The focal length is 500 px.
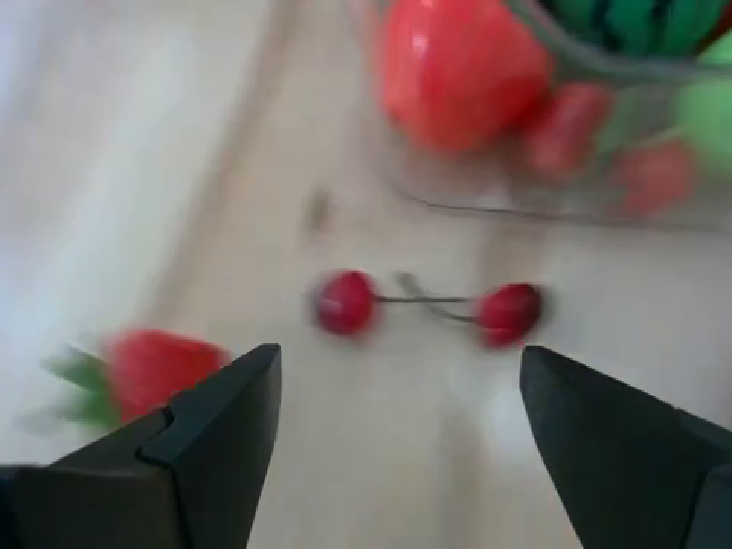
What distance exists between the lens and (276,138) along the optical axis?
0.647ft

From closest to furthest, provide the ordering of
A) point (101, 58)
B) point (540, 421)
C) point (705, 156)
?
point (540, 421)
point (705, 156)
point (101, 58)

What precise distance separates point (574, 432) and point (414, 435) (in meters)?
0.08

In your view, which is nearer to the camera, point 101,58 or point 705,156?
point 705,156

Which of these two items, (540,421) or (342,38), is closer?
(540,421)

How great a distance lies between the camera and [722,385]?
6.25 inches

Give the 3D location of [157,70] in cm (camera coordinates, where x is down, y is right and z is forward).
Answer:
(-8.8, -9.0, 21.1)

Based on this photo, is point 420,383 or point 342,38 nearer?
point 420,383

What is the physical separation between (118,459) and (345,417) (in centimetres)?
10.7

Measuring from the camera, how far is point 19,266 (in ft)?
0.60

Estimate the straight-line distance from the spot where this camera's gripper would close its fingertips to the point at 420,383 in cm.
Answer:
5.6

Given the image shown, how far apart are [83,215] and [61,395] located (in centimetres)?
6.9

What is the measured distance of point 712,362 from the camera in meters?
0.16

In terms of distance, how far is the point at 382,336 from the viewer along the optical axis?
0.17m

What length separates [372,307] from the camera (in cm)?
15.4

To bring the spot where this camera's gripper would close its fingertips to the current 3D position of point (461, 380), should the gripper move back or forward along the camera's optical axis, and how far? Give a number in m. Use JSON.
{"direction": "forward", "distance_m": 0.053}

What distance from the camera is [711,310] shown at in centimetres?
16.7

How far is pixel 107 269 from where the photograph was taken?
18.1 cm

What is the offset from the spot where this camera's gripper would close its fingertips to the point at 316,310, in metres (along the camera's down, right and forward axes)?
(-0.009, -0.024, 0.049)

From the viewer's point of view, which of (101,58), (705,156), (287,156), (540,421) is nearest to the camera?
(540,421)

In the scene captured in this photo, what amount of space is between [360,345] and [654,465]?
10.9cm

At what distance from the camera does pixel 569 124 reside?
15.9 cm

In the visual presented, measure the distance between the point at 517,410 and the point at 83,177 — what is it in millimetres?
185

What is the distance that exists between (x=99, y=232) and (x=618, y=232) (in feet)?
0.63

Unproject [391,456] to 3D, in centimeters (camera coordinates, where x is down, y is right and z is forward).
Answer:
(5.8, 0.8, 15.5)

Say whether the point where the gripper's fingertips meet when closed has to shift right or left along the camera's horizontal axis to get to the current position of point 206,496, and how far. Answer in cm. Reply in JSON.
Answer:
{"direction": "left", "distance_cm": 3.0}

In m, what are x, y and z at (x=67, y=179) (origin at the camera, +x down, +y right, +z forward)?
(-0.038, -0.119, 0.195)
